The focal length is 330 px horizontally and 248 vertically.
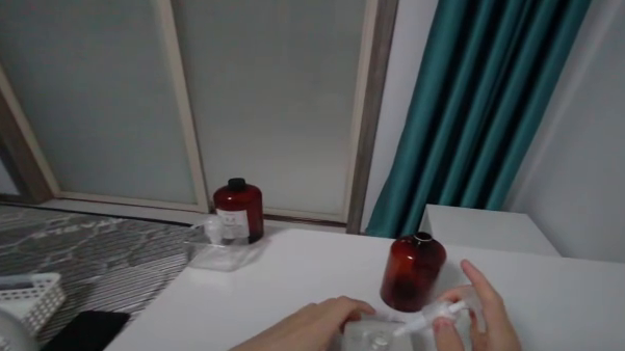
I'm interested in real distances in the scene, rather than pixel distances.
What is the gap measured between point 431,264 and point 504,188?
101.5 cm

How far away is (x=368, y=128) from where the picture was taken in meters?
1.307

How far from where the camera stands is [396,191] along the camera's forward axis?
133.7cm

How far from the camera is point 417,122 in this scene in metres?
1.122

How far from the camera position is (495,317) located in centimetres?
23.6

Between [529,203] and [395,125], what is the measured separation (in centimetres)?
72.4

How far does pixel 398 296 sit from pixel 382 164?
0.959m

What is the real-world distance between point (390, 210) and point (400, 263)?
3.346ft

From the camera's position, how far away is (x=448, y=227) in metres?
1.139

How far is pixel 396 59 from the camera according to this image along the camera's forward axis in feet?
3.607

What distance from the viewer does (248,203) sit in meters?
0.561

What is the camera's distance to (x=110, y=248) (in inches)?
35.33

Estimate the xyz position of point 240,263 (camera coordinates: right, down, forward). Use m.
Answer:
(-0.107, 0.184, 0.550)

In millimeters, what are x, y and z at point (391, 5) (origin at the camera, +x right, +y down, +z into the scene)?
(258, -730, 1008)

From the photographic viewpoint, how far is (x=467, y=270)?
0.829 ft

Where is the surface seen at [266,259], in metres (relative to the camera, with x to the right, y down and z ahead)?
(-0.069, 0.183, 0.563)
